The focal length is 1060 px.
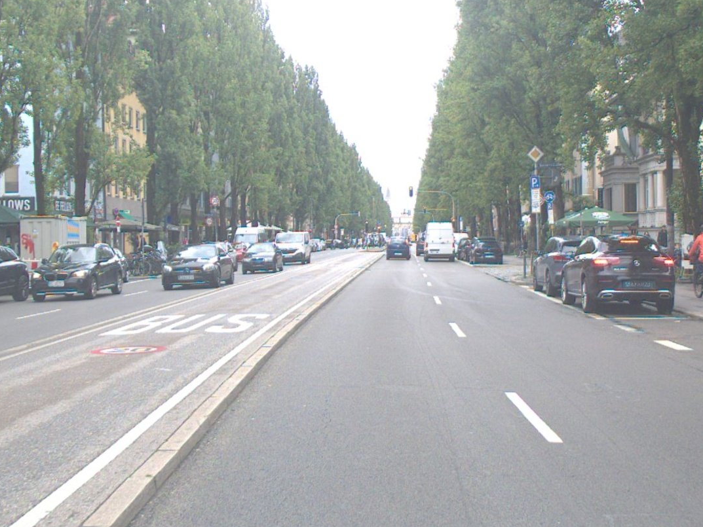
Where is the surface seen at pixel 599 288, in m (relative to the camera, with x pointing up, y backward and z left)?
(-0.49, -21.78, -5.11)

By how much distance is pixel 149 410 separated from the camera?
9.00m

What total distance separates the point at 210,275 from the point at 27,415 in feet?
86.4

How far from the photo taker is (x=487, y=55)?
6289 centimetres

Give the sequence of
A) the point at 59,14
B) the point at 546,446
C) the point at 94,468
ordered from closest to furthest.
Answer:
1. the point at 94,468
2. the point at 546,446
3. the point at 59,14

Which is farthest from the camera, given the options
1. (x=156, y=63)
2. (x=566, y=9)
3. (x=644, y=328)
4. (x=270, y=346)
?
(x=156, y=63)

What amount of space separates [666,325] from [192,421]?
1236 centimetres

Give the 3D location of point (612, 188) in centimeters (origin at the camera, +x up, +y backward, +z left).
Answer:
(479, -7078, -1757)

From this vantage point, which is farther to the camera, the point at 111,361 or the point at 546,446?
the point at 111,361

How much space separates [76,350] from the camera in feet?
46.7

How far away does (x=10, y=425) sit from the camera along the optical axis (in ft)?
27.5

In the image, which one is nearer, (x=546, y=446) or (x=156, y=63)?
(x=546, y=446)

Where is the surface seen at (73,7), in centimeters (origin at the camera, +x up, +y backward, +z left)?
(1140, -4933, 1298)

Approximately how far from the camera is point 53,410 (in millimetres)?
8989

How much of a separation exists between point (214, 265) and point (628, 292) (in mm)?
17005

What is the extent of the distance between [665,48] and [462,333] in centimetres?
1260

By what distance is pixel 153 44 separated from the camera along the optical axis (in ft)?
226

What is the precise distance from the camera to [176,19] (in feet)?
243

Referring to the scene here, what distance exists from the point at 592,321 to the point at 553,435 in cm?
1190

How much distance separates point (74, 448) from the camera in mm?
7443

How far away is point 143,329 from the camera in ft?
56.7

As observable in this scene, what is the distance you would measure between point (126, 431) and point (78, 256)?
25987 mm
